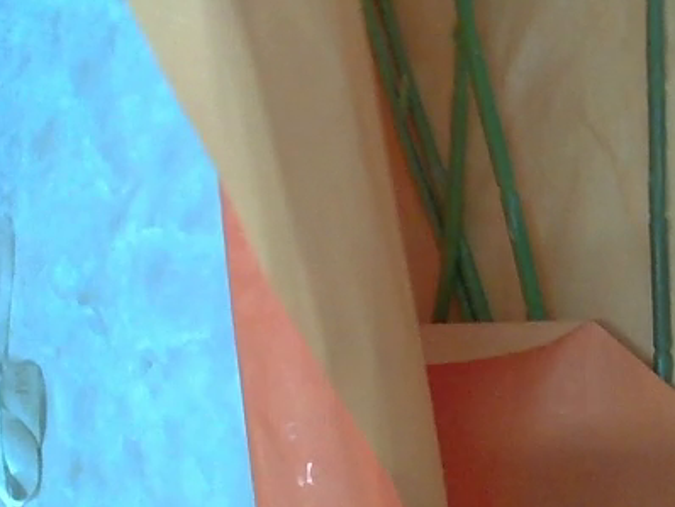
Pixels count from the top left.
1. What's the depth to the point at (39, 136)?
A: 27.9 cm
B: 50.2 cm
B: 50.2 cm
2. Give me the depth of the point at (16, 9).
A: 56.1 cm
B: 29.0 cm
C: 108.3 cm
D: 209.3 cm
A: 56.1 cm
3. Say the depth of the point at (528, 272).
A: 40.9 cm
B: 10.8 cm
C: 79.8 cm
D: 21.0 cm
D: 21.0 cm
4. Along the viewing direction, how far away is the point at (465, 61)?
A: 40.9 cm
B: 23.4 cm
B: 23.4 cm
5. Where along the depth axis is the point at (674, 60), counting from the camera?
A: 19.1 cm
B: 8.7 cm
A: 19.1 cm
